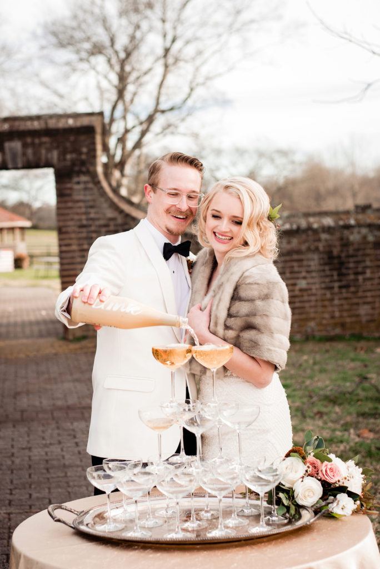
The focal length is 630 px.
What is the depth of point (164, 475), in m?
2.297
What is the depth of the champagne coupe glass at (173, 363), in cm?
240.8
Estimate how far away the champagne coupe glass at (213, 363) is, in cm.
240.8
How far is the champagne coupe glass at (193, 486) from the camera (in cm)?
221.1
